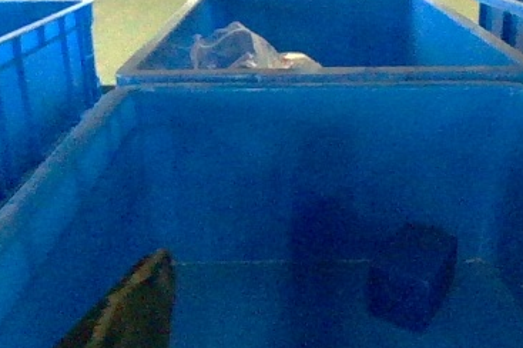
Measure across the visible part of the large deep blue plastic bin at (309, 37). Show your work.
Physical size ≈ 34.4 cm
Opposite edges: (154, 37), (493, 37)
Size in the image = 493 − 154 = 339 px
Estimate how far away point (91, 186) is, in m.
0.340
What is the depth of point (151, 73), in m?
0.456
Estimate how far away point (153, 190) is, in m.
0.460
